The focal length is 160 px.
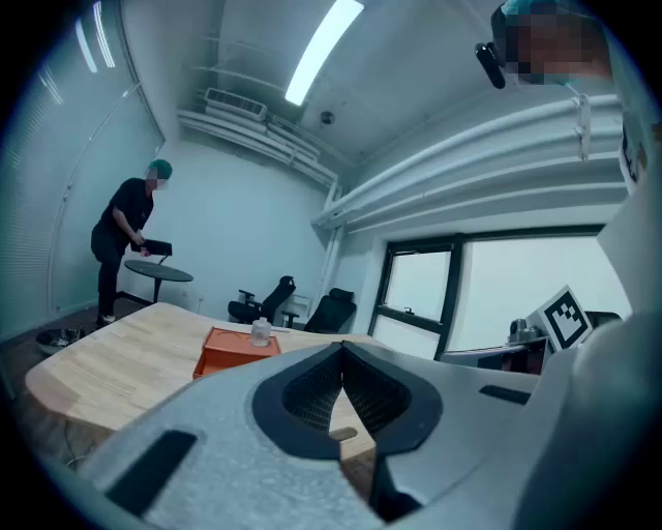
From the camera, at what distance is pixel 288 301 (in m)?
2.419

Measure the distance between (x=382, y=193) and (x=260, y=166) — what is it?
81.55 inches

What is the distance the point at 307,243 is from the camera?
102.60 inches

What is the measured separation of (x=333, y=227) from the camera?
248.8 centimetres

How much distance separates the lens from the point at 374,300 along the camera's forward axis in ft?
6.303

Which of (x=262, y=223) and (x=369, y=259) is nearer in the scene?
(x=369, y=259)

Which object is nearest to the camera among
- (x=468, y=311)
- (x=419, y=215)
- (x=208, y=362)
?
(x=208, y=362)

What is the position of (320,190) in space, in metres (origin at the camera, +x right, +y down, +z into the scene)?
(-0.286, -1.380, 2.740)

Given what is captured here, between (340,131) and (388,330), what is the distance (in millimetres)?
2904

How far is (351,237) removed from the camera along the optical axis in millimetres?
2438

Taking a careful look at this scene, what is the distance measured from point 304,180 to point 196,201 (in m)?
1.790

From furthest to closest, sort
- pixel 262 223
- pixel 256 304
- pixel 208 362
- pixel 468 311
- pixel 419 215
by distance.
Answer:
1. pixel 262 223
2. pixel 256 304
3. pixel 419 215
4. pixel 468 311
5. pixel 208 362

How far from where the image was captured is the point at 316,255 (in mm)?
2678

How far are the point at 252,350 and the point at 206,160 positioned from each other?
2.860m

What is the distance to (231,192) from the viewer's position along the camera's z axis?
1974 millimetres

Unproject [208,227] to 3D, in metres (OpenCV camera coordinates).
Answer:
(-1.793, -0.537, 1.826)

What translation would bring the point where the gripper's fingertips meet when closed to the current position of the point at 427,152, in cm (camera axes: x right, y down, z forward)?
(61.8, -82.1, 73.1)

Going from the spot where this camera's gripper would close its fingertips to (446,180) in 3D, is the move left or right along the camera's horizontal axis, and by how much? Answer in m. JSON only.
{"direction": "right", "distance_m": 0.851}

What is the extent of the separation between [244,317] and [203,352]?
1597 mm

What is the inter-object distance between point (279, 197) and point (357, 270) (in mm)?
1717

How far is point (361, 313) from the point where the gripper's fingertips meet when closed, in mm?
1820

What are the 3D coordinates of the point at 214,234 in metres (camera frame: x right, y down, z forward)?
(-1.709, -0.435, 1.875)

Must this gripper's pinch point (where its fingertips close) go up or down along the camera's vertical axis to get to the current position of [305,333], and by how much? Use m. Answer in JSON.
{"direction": "down", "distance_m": 0.368}

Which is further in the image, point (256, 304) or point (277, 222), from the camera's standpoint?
point (277, 222)

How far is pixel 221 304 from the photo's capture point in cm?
193.3

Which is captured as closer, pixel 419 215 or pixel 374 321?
pixel 419 215

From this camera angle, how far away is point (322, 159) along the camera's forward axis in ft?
8.069
